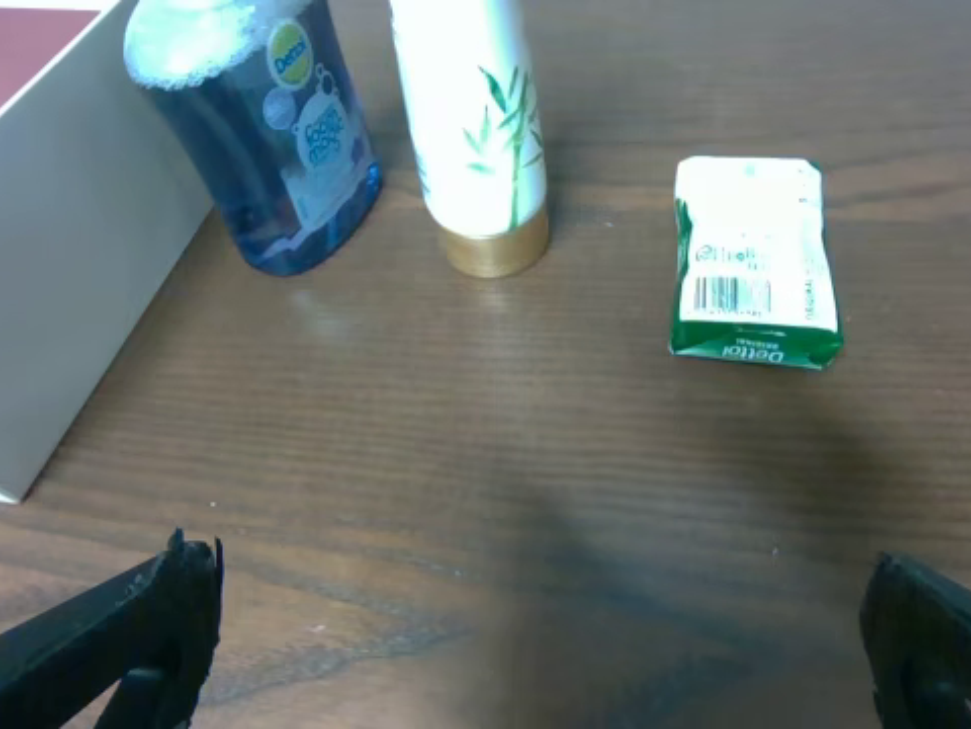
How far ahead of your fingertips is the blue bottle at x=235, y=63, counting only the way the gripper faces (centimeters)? 16.3 cm.
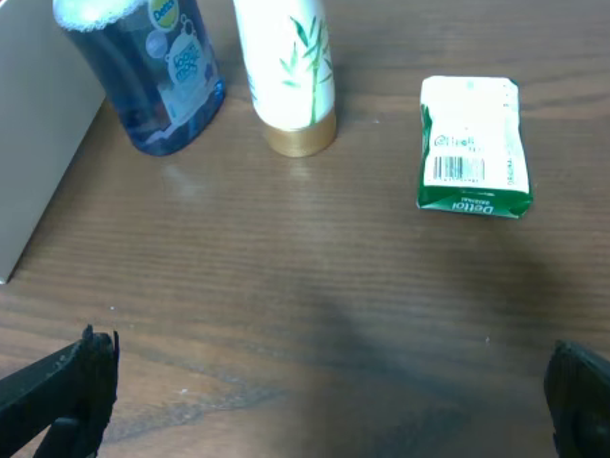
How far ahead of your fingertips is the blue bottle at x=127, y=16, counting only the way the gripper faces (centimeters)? 16.3 cm.
